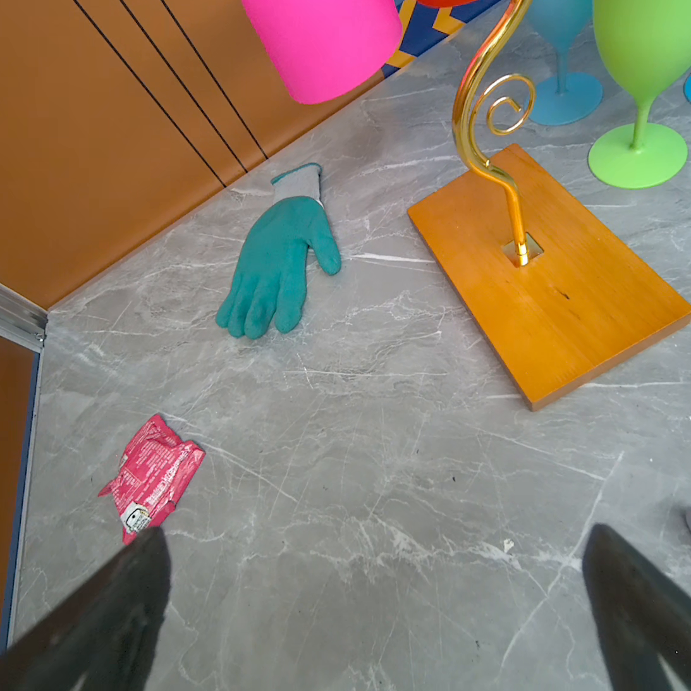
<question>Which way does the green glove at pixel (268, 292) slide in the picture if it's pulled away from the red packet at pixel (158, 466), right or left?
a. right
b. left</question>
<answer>a.</answer>
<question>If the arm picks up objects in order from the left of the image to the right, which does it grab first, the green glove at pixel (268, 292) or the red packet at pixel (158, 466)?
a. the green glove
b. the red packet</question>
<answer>b.</answer>
